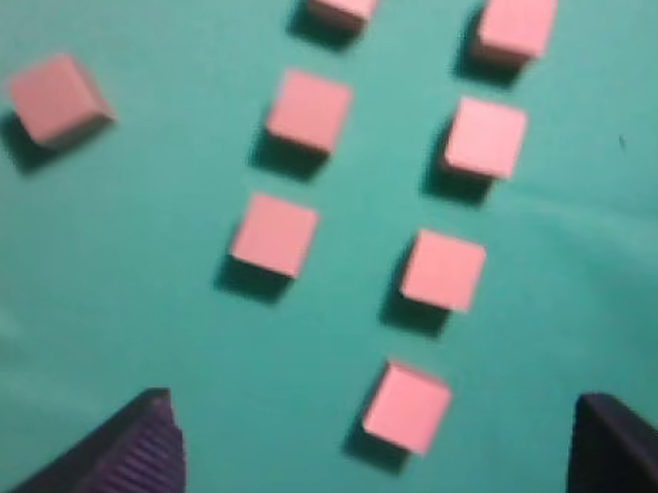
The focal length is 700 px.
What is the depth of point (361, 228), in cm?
33.5
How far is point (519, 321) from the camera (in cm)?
34.0
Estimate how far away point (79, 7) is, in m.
0.337
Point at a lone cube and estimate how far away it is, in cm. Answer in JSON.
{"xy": [57, 100], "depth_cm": 30.2}
